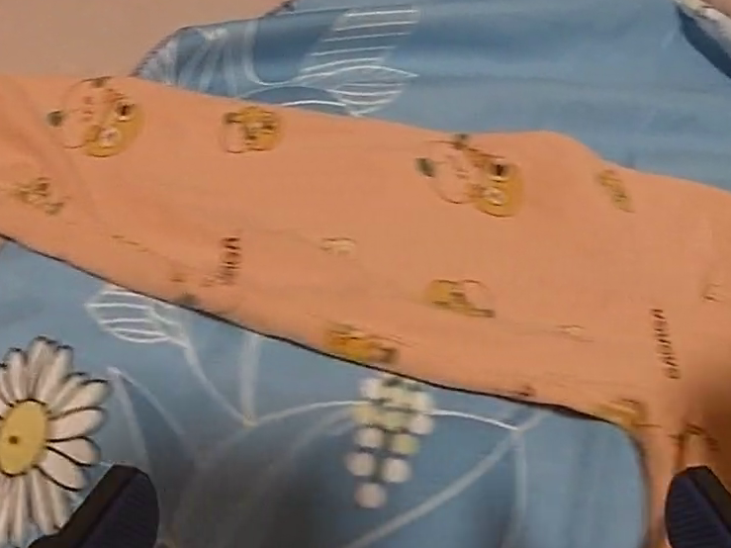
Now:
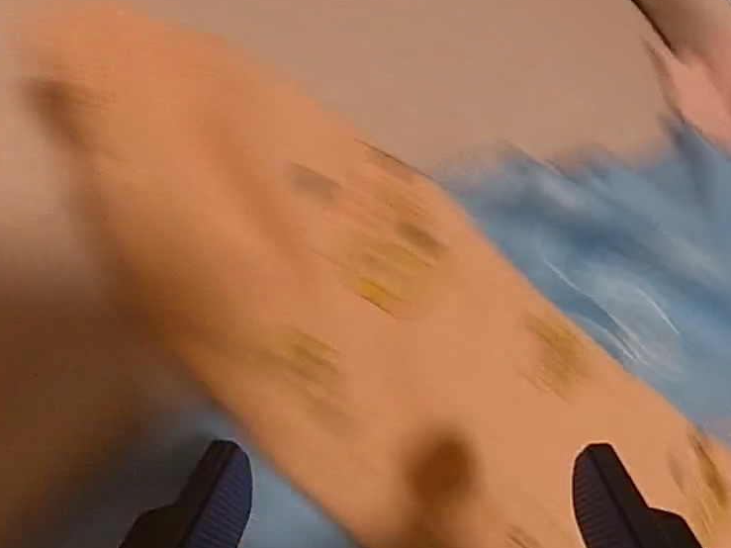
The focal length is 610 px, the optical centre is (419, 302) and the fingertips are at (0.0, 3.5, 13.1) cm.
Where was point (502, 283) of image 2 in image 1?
[198, 106]
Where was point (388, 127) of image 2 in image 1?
[110, 63]
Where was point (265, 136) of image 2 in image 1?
[24, 109]
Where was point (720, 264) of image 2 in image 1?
[435, 10]
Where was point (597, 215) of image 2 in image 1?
[279, 30]
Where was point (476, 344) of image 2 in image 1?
[181, 147]
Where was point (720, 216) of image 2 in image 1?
out of view
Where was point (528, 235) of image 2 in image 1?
[219, 71]
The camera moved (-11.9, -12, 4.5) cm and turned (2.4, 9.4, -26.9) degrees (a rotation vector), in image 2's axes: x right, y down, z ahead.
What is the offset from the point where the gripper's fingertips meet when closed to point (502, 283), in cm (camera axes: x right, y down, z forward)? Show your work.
Same point in image 1: (198, 106)
Lens distortion: large, but it has little effect on this depth
Corrected for the turn = (198, 106) rotated by (-2.4, -9.4, 26.9) degrees = (201, 16)
Disparity in x = 201 - 502 = -301 px
Pixels from centre = 201 - 419 = -218 px
Depth = (focal length · move right - pixels from centre · move ahead) / disparity = (610 · (-11.9) - (-218) · 4.5) / (-301) = (-7259 - (-981)) / (-301) = -6278 / (-301) = 20.9 cm
Right of the camera = (x - centre x) · depth / focal length = (502 - 419) · 20.9 / 610 = 2.8 cm
Down from the camera = (y - centre y) · depth / focal length = (283 - 302) · 20.9 / 610 = -0.7 cm
From the fingertips = (right, down, depth) - fingertips = (2.8, -0.7, 20.9) - (0.0, 3.5, 13.1) = (2.8, -4.2, 7.8) cm
Is that point where the fingertips would close? no
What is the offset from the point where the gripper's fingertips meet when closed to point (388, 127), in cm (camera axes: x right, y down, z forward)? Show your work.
Same point in image 1: (110, 63)
Lens distortion: too large to triangulate
Depth ≈ 20.4 cm
Right of the camera ≈ -1.1 cm
Down from the camera ≈ -6.0 cm
From the fingertips = (right, down, depth) - fingertips = (-1.1, -6.0, 20.4) - (0.0, 3.5, 13.1) = (-1.1, -9.5, 7.3) cm
Is that point where the fingertips would close? no
